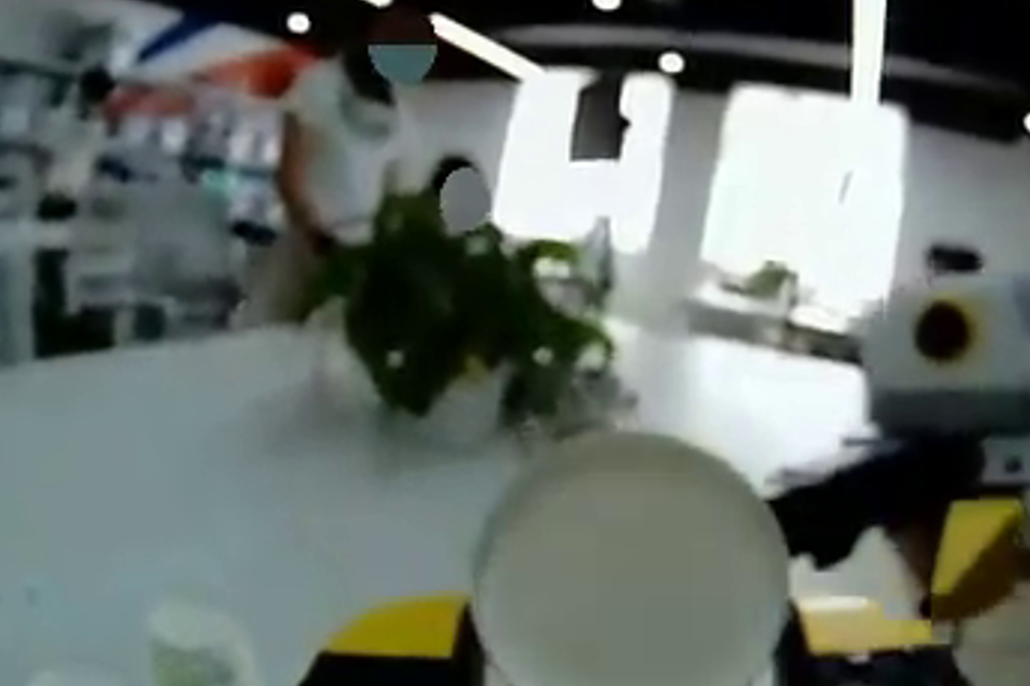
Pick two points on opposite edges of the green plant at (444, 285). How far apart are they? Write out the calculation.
Actual size ≈ 33.8 cm
Endpoints: (380, 209), (550, 411)
Size in the image = √((550 - 380)² + (411 - 209)²) = 264 px
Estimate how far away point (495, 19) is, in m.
5.03
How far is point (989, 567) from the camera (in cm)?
17.2
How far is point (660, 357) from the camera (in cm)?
154.0
